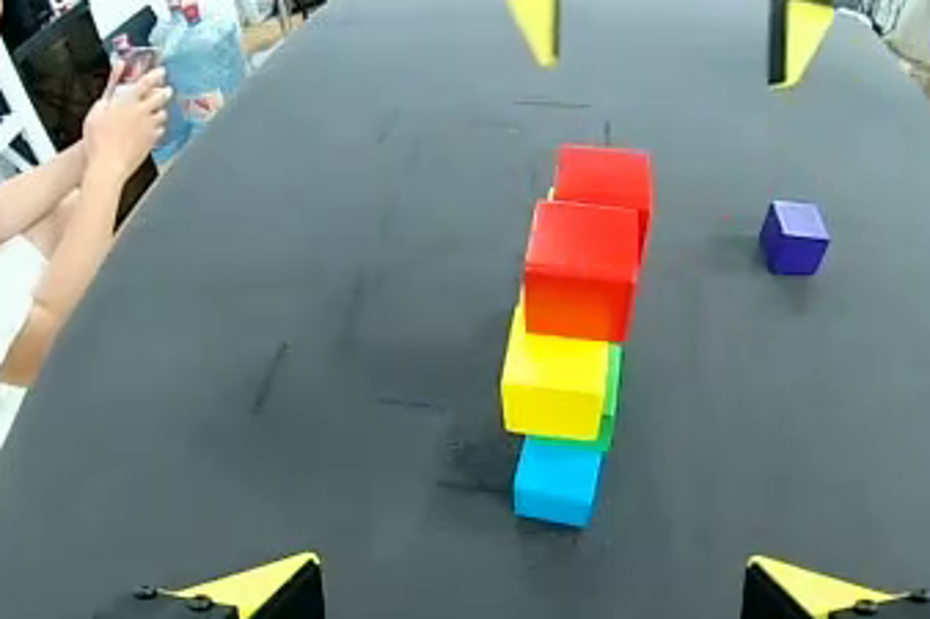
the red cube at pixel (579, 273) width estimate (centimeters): 3.1
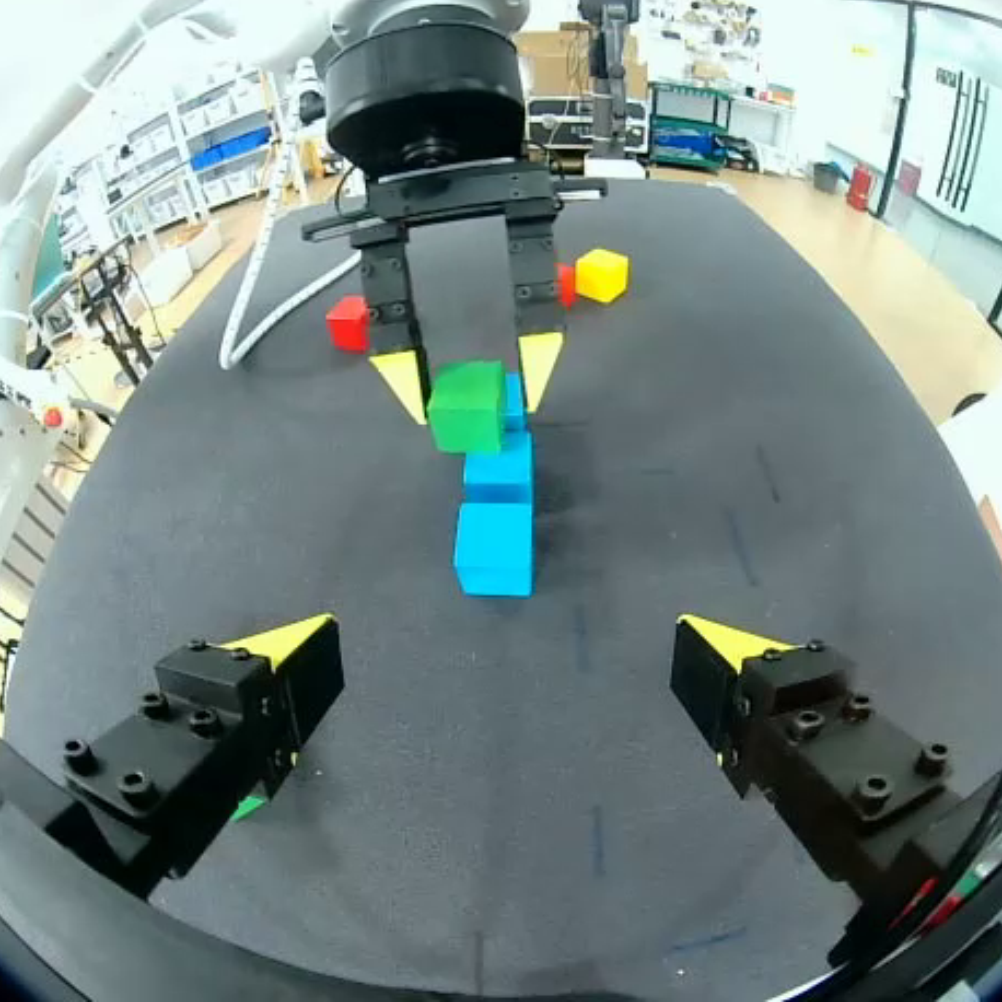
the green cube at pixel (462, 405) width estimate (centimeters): 3.1
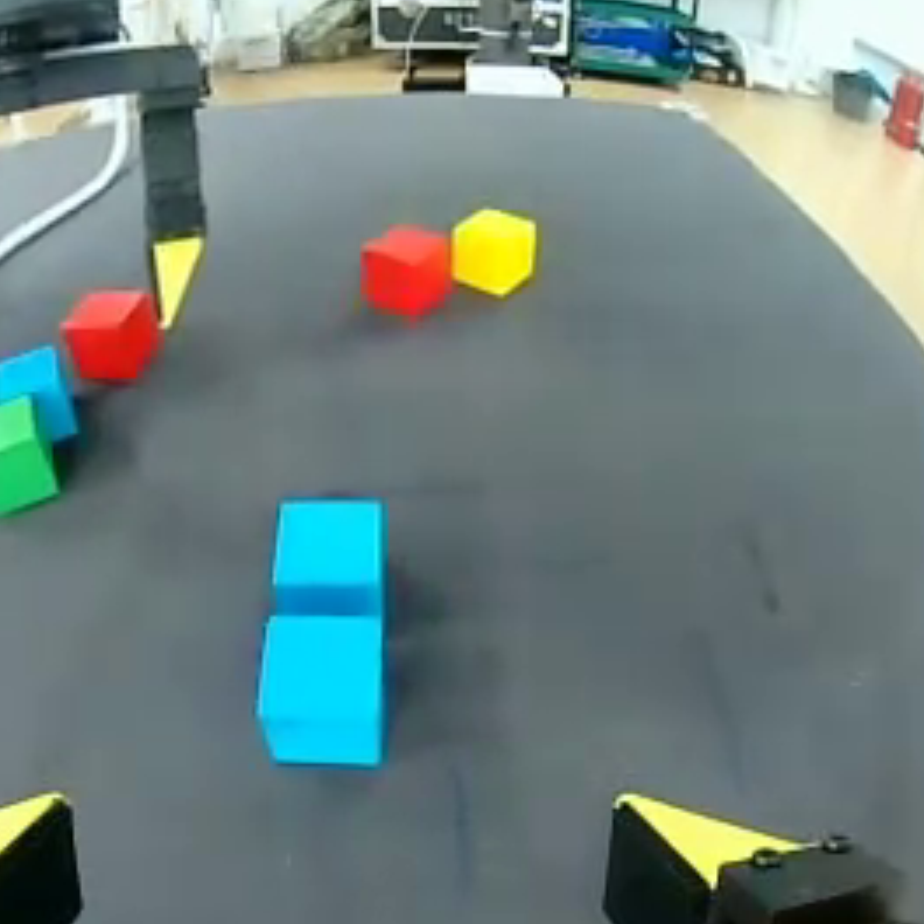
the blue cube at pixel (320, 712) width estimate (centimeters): 3.0
